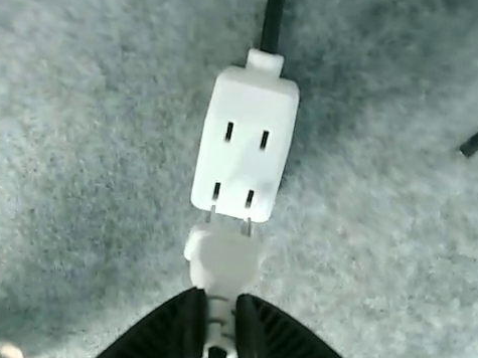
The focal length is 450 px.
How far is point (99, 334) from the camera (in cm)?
21.7
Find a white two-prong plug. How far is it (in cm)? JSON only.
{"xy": [221, 258], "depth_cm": 13.1}
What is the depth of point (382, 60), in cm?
15.1
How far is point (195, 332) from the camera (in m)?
0.11
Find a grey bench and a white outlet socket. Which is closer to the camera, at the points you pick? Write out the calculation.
Grey bench: at (43, 123), depth ≈ 17.0 cm
White outlet socket: at (244, 153), depth ≈ 14.9 cm
Depths: 14.9 < 17.0
Answer: white outlet socket
